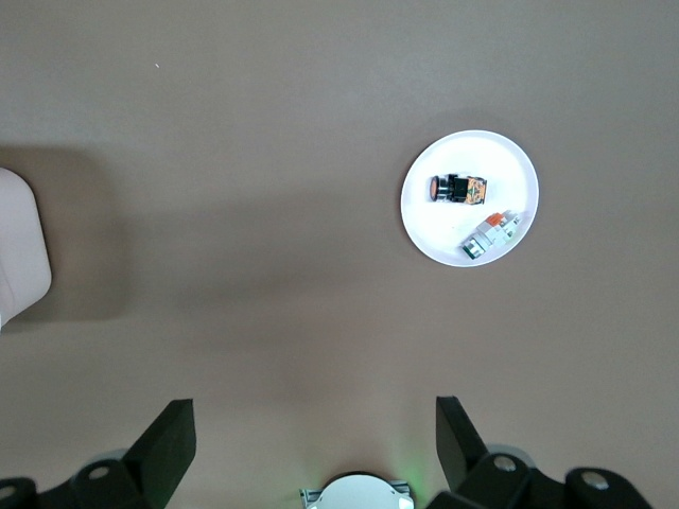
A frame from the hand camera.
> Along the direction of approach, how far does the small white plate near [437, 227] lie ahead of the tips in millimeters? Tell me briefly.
419 mm more.
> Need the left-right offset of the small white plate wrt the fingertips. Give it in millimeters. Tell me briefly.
Around 149 mm to the right.
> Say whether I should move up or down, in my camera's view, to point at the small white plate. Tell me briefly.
Camera frame says up.
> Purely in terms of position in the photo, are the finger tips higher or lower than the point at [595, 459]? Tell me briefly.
In the photo, the finger tips appear higher than the point at [595, 459].
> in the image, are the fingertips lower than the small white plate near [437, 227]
Yes.
